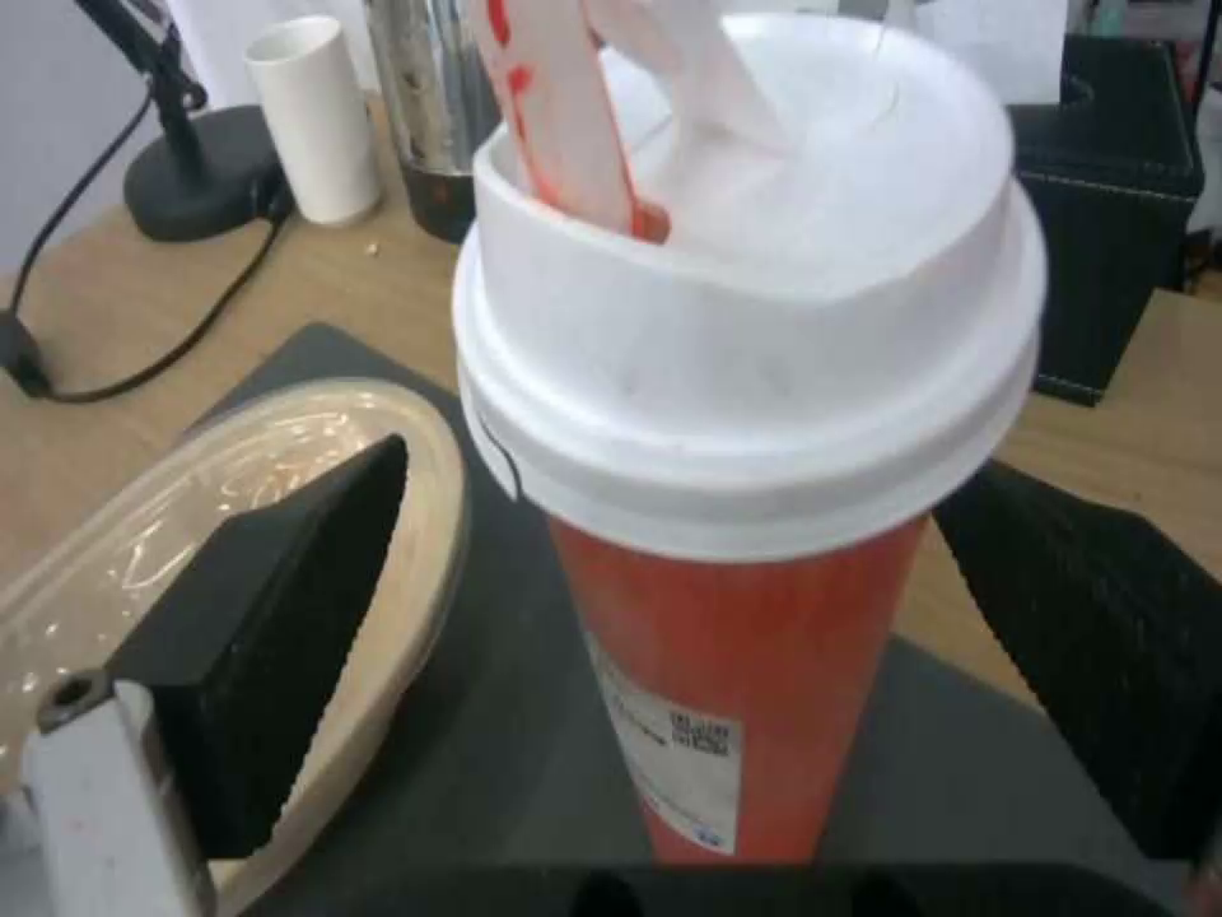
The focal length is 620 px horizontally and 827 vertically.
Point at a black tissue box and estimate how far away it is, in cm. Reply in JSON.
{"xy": [1109, 161], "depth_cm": 27.4}
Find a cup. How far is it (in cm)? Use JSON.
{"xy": [299, 61], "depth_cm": 41.9}
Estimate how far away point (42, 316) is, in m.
0.46
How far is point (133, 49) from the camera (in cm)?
48.5
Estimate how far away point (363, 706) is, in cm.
18.0
